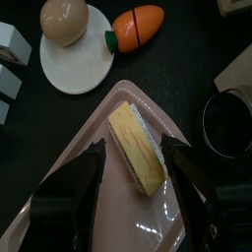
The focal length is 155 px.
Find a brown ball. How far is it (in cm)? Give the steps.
Pixel: (63, 20)
Endpoints: (40, 23), (86, 23)
Size in the image = 86 - 40 = 46 px
Physical size ≈ 5.2 cm
Depth = focal length * physical size / size in the image = 155 * 5.2 / 46 = 17.5 cm
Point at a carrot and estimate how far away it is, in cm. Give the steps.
Pixel: (137, 25)
Endpoints: (118, 37), (163, 14)
Size in the image = sqrt((163 - 118)^2 + (37 - 14)^2) = 51 px
Physical size ≈ 6.8 cm
Depth = focal length * physical size / size in the image = 155 * 6.8 / 51 = 20.7 cm
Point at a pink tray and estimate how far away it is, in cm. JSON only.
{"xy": [114, 213], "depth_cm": 18.6}
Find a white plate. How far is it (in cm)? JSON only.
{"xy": [73, 64], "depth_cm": 20.9}
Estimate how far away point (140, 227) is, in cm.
18.4
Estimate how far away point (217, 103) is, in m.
0.189
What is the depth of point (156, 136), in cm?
19.6
